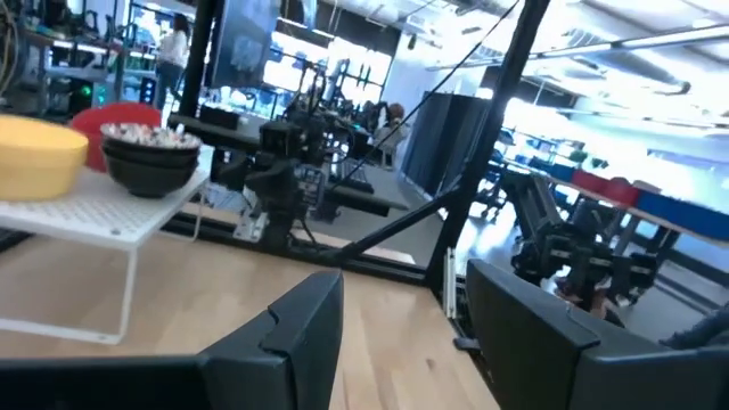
I'm trying to figure out if the yellow bowl at column 33, row 154 or the spot at column 425, row 80 is closer to the camera. Which? the yellow bowl at column 33, row 154
At what distance from the camera does the spot at column 112, row 206 appear? approximately 444 millimeters
How much distance separates the camera from the spot at column 74, row 98? approximately 3950 millimeters
Estimate, in the real 3D scene, the distance from the spot at column 74, row 98 to the yellow bowl at column 33, row 154. approximately 4704 millimeters
For this image, is the camera closer to the spot at column 384, row 331 or not, when compared with the spot at column 680, row 59? yes
What's the depth of the spot at column 264, row 246 in this frame? approximately 758 millimeters
From where this photo was taken, how far away is the spot at column 46, row 261? approximately 522 millimeters
Kindly provide the distance between the spot at column 680, row 59 and the spot at column 425, row 80. approximately 2908 millimeters
